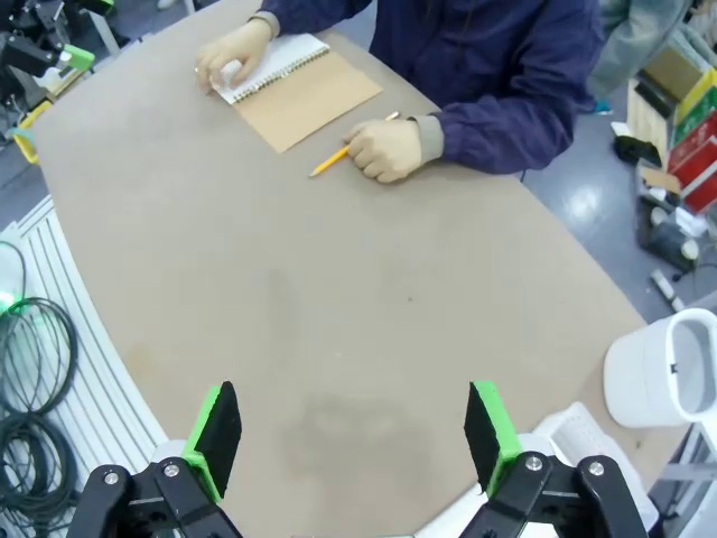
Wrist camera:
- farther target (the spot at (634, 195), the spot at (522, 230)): spot at (634, 195)
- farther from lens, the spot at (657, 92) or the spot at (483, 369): spot at (657, 92)
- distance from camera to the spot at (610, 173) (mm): 1695
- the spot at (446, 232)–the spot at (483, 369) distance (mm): 187
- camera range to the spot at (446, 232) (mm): 536
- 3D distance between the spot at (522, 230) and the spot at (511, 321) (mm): 135
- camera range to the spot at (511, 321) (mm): 497
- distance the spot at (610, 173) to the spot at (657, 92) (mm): 1022
